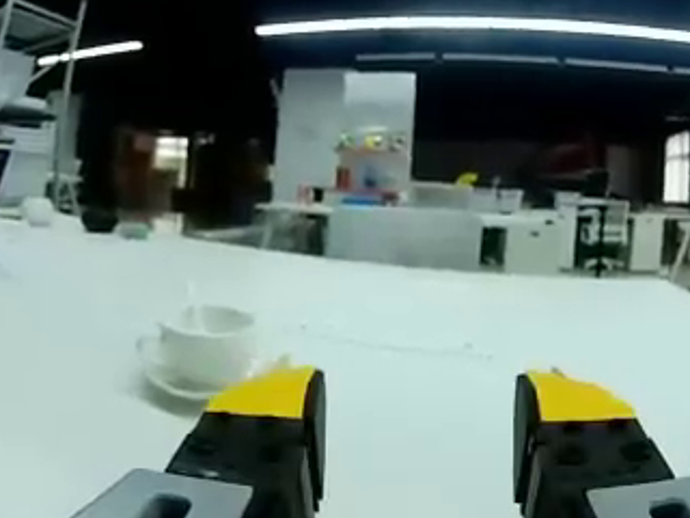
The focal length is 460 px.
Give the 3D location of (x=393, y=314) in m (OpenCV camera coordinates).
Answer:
(0.080, 0.094, 0.768)

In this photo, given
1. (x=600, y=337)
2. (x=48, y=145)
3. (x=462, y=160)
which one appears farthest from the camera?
(x=462, y=160)

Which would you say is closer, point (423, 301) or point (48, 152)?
point (423, 301)

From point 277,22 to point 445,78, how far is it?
218.7 centimetres

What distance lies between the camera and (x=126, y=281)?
0.805 m

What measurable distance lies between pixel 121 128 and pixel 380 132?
11.131 ft

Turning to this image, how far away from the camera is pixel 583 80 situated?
4755 millimetres

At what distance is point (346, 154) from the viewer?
437.1cm

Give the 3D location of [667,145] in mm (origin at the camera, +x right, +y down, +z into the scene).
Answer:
(4090, -1281, 4629)

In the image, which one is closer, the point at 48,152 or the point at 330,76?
the point at 48,152

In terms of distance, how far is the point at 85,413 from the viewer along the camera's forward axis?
346 millimetres

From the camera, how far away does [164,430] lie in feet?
1.154

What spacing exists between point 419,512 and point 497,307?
1.937 ft

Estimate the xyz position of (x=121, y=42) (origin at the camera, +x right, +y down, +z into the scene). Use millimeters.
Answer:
(-2966, -2534, 4843)

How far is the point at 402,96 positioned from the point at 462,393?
4215mm

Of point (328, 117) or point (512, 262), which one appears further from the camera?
point (328, 117)

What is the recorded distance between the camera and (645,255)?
15.557 feet

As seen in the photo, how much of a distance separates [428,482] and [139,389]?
0.285 meters

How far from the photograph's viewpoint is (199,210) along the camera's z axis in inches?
212.92

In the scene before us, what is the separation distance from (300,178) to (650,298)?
16.658ft

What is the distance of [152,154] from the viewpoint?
5.209 m

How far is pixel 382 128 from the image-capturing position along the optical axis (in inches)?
169.03

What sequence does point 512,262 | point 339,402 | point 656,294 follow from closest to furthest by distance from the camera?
point 339,402
point 656,294
point 512,262
